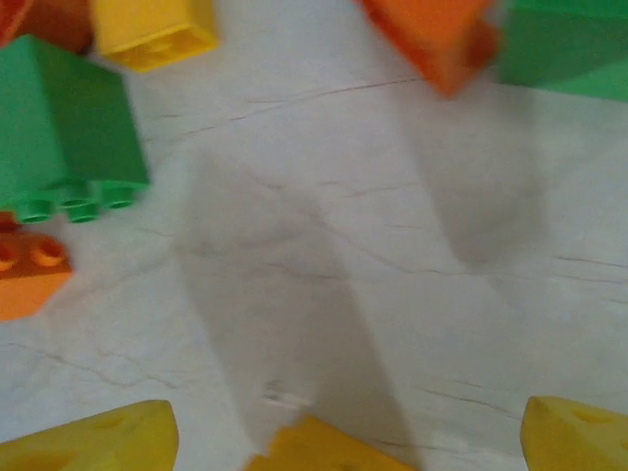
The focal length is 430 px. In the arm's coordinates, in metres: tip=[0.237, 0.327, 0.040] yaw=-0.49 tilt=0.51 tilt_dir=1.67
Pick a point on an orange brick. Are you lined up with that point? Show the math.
Orange brick: pixel (35, 267)
Going straight down, the gripper lands at: (377, 381)
Offset right in the picture ≈ -0.111 m
Offset up in the picture ≈ 0.032 m
Picture right, in the arm's axes = (cos(yaw), sin(yaw)) = (cos(-0.49), sin(-0.49)) = (0.882, -0.471)
Picture up, in the arm's axes = (-sin(yaw), cos(yaw)) = (0.471, 0.882)
Move = offset right × picture right + offset up × picture up = -0.111 × (0.882, -0.471) + 0.032 × (0.471, 0.882) = (-0.083, 0.081) m
Target = tip + move = (0.237, 0.327) + (-0.083, 0.081) = (0.154, 0.408) m
Length of the move = √((-0.083)² + 0.081²) = 0.116 m
Lined up (within 0.02 m)? 0.116 ≥ 0.02, so no
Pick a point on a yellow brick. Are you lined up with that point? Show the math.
Yellow brick: pixel (143, 35)
Going straight down, the gripper lands at: (377, 381)
Offset right in the picture ≈ -0.061 m
Offset up in the picture ≈ 0.097 m
Picture right, in the arm's axes = (cos(yaw), sin(yaw)) = (cos(-0.49), sin(-0.49)) = (0.882, -0.471)
Picture up, in the arm's axes = (-sin(yaw), cos(yaw)) = (0.471, 0.882)
Move = offset right × picture right + offset up × picture up = -0.061 × (0.882, -0.471) + 0.097 × (0.471, 0.882) = (-0.008, 0.114) m
Target = tip + move = (0.237, 0.327) + (-0.008, 0.114) = (0.229, 0.441) m
Length of the move = √((-0.008)² + 0.114²) = 0.114 m
Lined up (within 0.02 m)? 0.114 ≥ 0.02, so no
